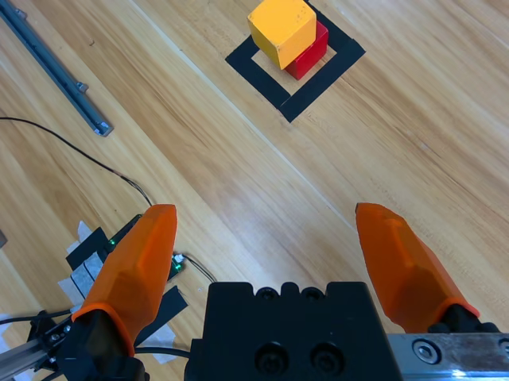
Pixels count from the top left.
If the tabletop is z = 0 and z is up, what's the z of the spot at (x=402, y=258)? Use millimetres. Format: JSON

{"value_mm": 197}

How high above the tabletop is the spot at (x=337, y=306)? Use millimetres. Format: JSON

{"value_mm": 231}

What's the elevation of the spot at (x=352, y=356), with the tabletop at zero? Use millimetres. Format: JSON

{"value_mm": 241}

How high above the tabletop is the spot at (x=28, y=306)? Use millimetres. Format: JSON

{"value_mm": 0}

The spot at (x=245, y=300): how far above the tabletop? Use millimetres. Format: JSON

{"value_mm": 233}

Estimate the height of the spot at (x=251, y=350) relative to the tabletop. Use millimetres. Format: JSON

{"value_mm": 244}

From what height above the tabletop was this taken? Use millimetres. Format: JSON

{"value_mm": 311}

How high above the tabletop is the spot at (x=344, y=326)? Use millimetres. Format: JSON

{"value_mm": 235}

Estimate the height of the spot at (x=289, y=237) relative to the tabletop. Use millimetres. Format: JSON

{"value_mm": 0}

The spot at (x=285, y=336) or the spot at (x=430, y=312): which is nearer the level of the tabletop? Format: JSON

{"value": "spot at (x=430, y=312)"}

